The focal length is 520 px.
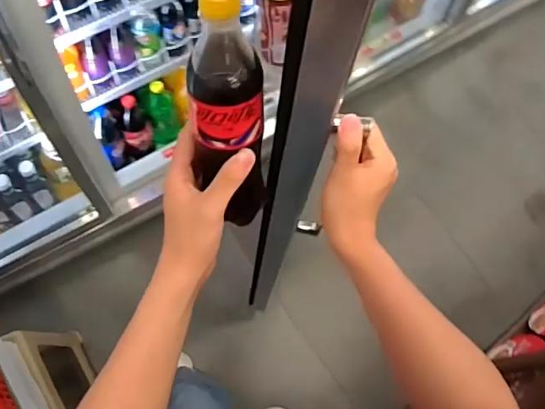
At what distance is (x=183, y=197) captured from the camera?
17.20 inches

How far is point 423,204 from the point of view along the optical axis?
5.761ft

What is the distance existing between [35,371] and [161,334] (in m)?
0.772

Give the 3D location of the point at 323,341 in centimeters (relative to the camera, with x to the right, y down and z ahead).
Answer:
(13.9, 39.7, 145.6)

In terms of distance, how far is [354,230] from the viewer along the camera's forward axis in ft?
1.524

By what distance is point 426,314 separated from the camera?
45.4cm

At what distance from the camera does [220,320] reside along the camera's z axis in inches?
66.14

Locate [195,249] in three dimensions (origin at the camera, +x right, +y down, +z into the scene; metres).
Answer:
(-0.065, 0.039, 0.441)

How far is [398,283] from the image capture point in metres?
0.463

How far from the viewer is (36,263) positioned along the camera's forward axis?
1449 millimetres

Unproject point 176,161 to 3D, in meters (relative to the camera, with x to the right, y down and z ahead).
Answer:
(-0.085, -0.036, 0.461)

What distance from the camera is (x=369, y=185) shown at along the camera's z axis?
0.460m

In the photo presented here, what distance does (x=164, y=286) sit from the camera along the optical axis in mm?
438
